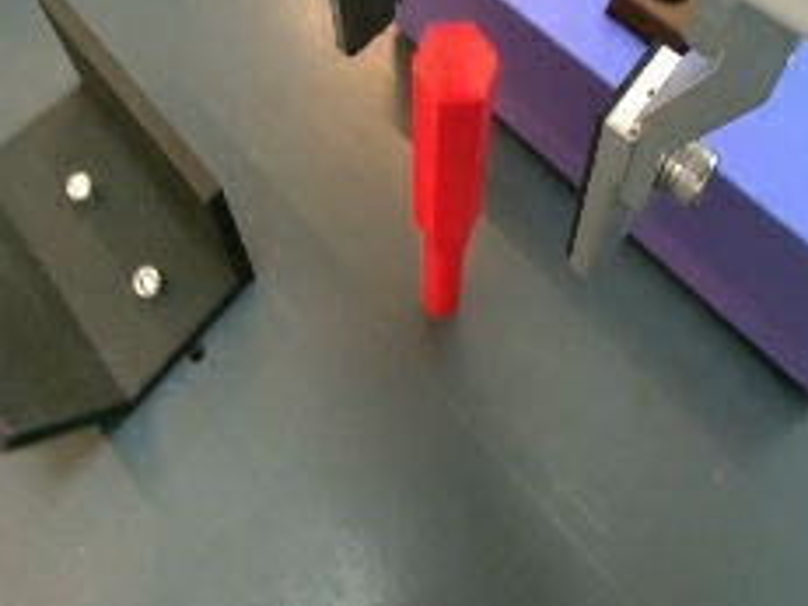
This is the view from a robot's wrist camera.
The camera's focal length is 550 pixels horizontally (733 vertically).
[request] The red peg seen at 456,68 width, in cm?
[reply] Around 2.1 cm
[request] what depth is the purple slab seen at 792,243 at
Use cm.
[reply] Around 18.0 cm
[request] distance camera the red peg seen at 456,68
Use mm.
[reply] Around 140 mm
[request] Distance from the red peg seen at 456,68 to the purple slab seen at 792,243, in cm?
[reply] Around 12.5 cm
